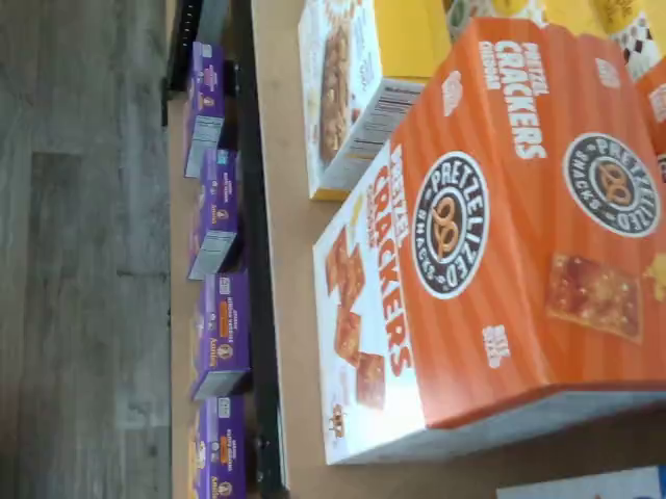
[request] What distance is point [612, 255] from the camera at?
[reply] Point [612, 255] sits about 208 millimeters away.
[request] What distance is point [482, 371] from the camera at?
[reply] Point [482, 371] sits about 215 millimeters away.
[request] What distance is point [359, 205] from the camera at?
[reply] Point [359, 205] sits about 337 millimeters away.
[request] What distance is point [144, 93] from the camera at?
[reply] Point [144, 93] sits about 1277 millimeters away.
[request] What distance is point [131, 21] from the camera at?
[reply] Point [131, 21] sits about 1340 millimeters away.
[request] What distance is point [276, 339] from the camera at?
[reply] Point [276, 339] sits about 397 millimeters away.
